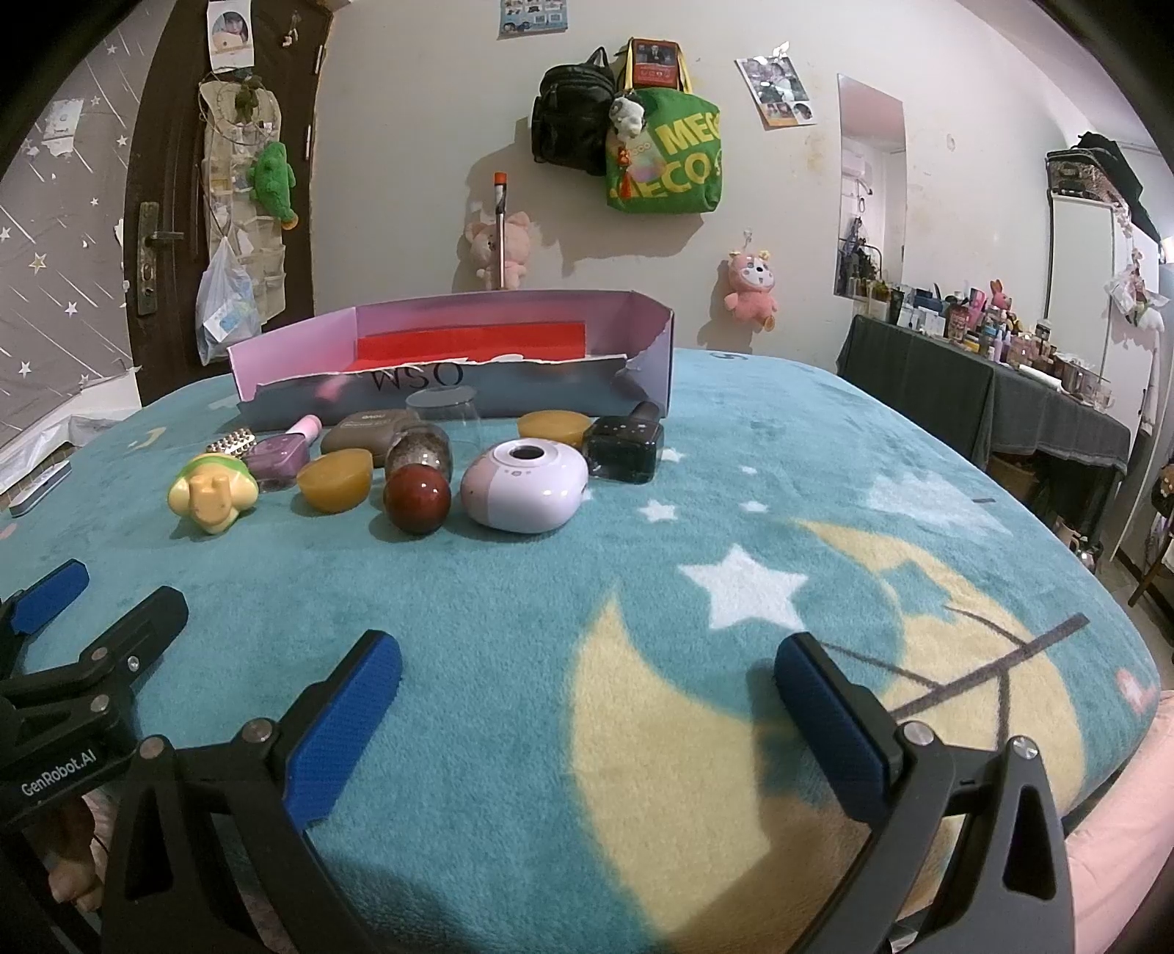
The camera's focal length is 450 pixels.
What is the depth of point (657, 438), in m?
0.20
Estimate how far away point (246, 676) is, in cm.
9.7
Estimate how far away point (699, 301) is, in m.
1.26
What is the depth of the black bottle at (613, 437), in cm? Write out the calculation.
Actual size ~ 3.6 cm
Endpoints: (584, 433), (661, 445)
Apparent size = sqrt((661 - 584)**2 + (445 - 433)**2) = 78 px
Depth = focal length * actual size / apparent size = 450 * 3.6 / 78 = 20.8 cm
